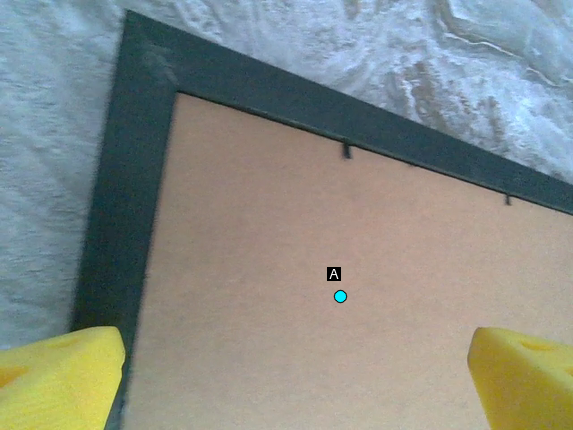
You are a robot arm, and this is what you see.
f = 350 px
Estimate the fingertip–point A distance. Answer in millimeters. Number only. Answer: 72
